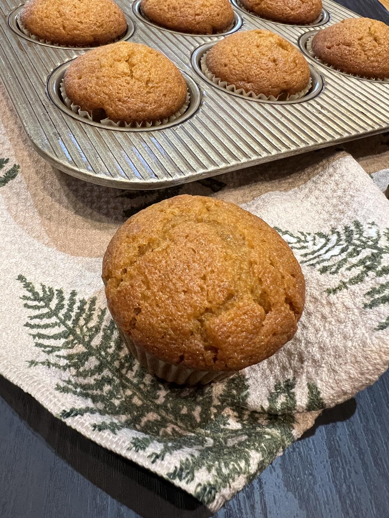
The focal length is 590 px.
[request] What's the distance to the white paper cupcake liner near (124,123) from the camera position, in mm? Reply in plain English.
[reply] In this image, the depth of the white paper cupcake liner near (124,123) is roughly 287 mm.
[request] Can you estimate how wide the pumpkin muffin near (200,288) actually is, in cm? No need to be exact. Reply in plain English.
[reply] The span of the pumpkin muffin near (200,288) from edge to edge is 7 cm.
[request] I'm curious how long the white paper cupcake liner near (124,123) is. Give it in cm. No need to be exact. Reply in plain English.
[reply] Lengthwise, the white paper cupcake liner near (124,123) comes in at around 6 cm.
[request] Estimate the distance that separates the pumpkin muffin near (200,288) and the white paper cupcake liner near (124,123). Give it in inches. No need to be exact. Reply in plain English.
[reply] Going straight from the pumpkin muffin near (200,288) to the white paper cupcake liner near (124,123) covers 4 in.
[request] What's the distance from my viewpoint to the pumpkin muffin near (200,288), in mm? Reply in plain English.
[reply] The pumpkin muffin near (200,288) is at a depth of 216 mm.
